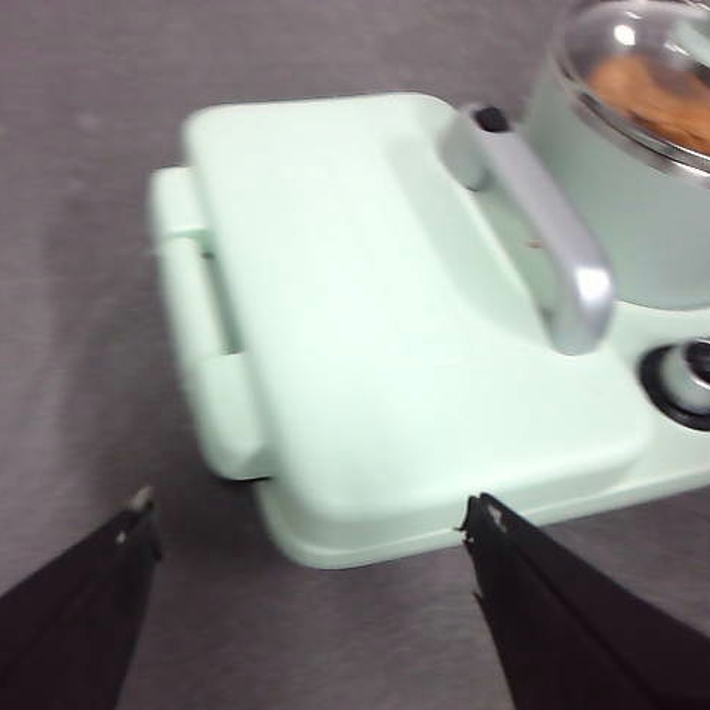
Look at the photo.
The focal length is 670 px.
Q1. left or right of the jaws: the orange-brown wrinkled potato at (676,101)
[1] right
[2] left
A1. [1] right

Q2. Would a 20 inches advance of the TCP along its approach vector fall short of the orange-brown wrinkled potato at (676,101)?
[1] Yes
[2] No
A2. [2] No

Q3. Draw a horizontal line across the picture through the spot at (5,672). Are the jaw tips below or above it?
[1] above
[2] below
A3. [1] above

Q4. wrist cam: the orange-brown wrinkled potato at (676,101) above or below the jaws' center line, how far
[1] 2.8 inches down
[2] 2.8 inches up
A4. [2] 2.8 inches up

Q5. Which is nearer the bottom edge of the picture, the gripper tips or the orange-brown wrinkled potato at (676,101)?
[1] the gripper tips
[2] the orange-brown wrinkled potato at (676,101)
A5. [1] the gripper tips

